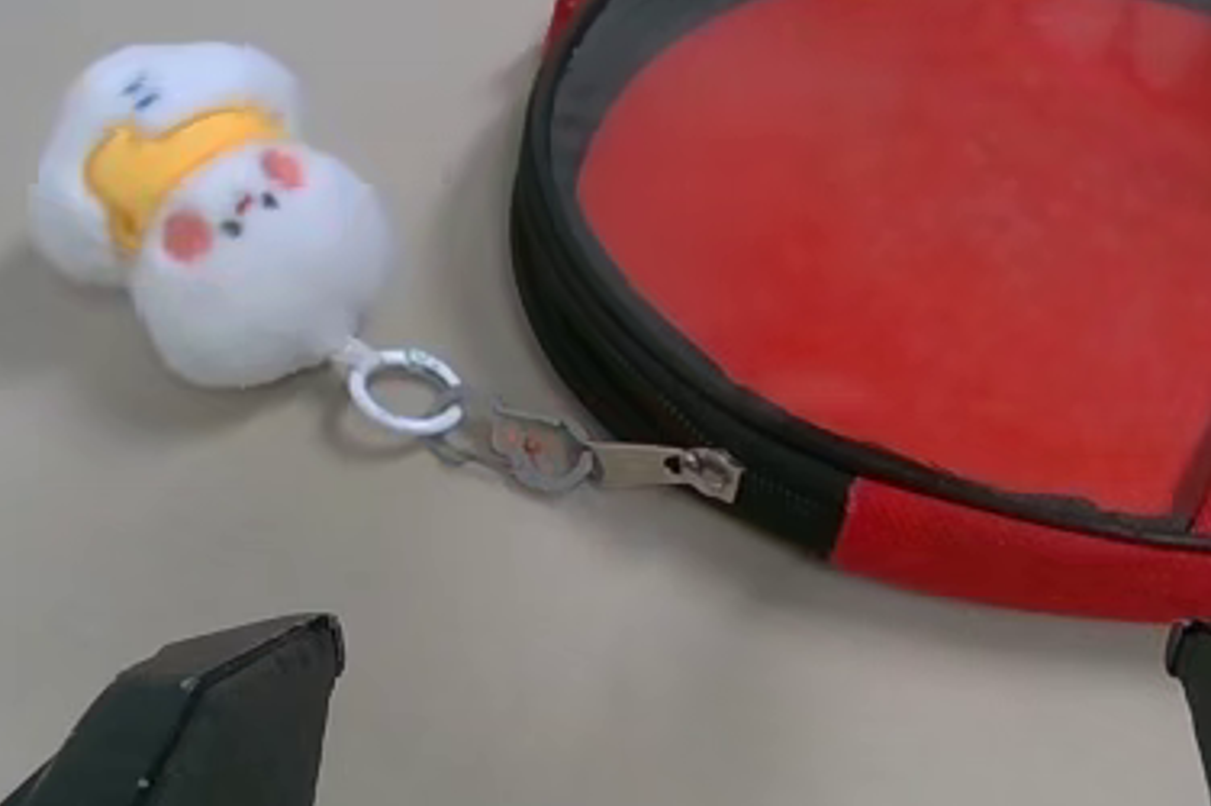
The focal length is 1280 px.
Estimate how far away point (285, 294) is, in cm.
20.6
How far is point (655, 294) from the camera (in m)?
0.22
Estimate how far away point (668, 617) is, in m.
0.21
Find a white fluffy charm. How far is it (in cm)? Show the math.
Pixel: (181, 191)
Endpoints: (77, 85), (357, 333)
Size in the image = √((357 - 77)² + (333 - 85)²) = 374 px
Actual size ≈ 5.9 cm
Distance = focal length × actual size / size in the image = 1280 × 5.9 / 374 = 20.2 cm
